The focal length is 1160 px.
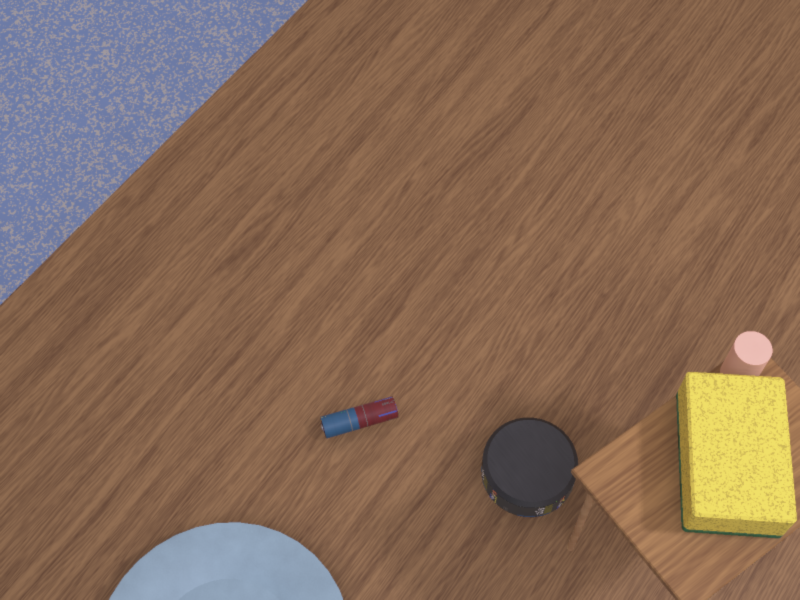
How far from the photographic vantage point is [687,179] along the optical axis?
120.4 centimetres

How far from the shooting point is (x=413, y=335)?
1.123 meters

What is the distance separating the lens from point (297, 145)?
1232 mm

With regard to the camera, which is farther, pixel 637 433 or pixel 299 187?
pixel 299 187

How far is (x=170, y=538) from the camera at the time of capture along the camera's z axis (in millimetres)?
1012

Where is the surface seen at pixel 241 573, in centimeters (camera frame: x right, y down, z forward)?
(-13.8, 23.9, 100.9)

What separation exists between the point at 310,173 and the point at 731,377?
54.0 cm

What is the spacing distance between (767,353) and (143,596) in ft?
1.823

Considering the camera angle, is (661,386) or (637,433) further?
(661,386)

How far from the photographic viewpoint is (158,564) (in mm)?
1005

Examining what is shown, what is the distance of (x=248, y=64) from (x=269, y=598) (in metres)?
0.596

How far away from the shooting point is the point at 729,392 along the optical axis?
32.67 inches

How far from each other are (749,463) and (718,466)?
0.022 meters

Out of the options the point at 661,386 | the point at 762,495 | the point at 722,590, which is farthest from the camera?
the point at 661,386

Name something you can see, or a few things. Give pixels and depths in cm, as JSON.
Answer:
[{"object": "cylinder", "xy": [747, 355], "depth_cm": 83.6}, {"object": "sponge", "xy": [734, 455], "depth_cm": 80.7}]

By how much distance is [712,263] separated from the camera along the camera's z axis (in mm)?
1156

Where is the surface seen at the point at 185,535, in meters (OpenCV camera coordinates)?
(-0.188, 0.207, 1.013)

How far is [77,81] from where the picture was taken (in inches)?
90.98
